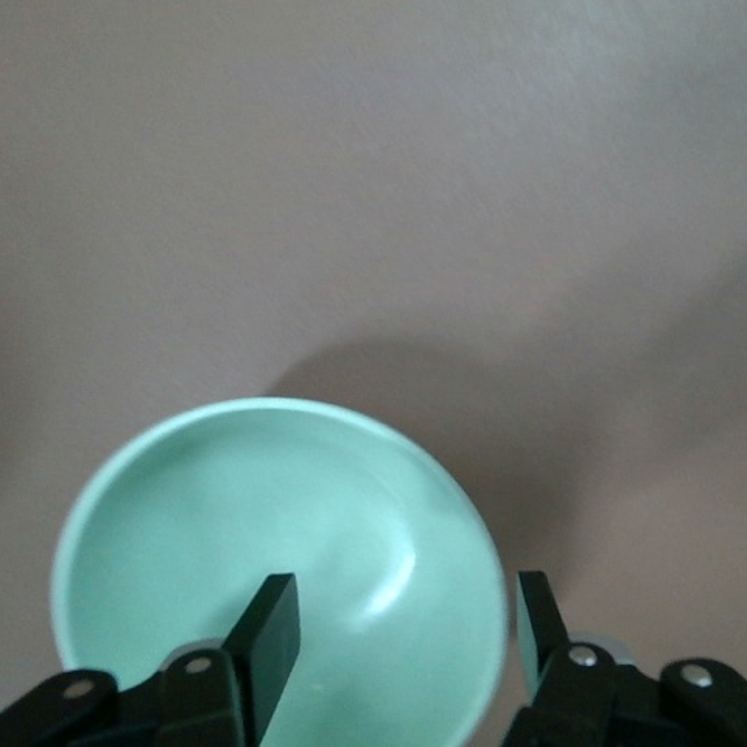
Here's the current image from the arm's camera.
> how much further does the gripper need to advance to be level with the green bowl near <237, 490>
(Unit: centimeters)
4.9 cm
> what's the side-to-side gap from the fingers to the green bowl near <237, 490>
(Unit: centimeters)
left 6.2 cm
